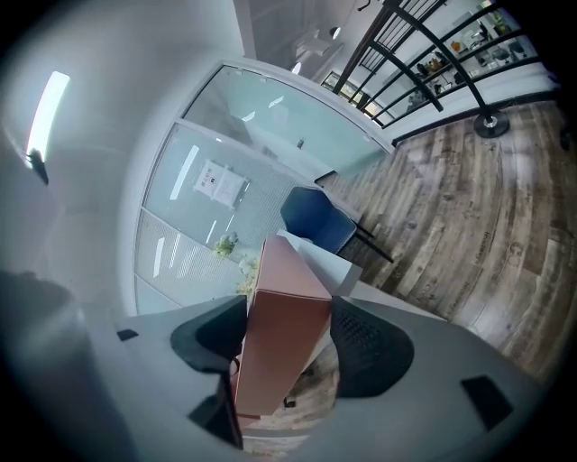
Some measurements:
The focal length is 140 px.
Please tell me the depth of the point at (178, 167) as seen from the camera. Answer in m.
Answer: 1.175
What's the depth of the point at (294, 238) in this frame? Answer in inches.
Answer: 20.7
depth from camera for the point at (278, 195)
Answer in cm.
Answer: 133.3
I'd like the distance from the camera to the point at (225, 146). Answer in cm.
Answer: 118.4
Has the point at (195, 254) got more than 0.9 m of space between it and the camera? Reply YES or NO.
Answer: YES
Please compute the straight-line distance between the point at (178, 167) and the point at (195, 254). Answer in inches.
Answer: 39.0
